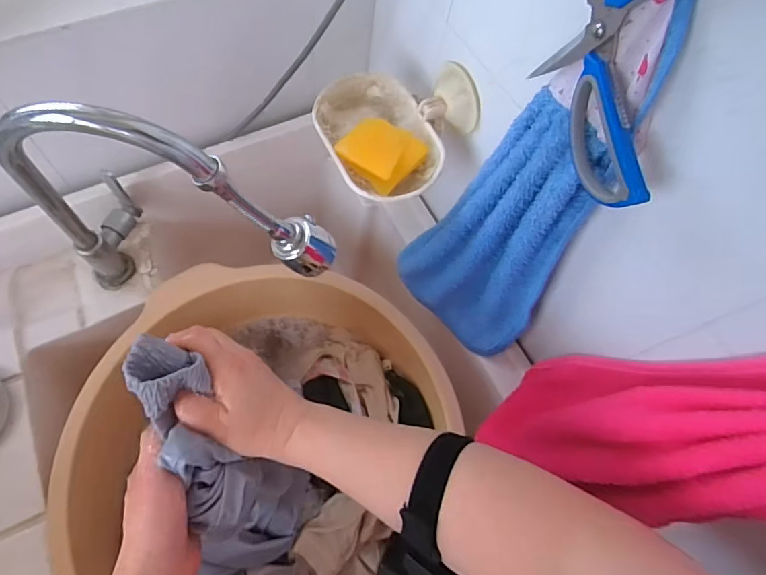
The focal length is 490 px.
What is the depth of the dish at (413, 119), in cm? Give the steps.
Opposite edges: (311, 115), (480, 115)
Physical size ≈ 15.3 cm
Size in pixels = 480 - 311 = 169 px
Depth = focal length · physical size / size in pixels = 490 · 15.3 / 169 = 44.4 cm
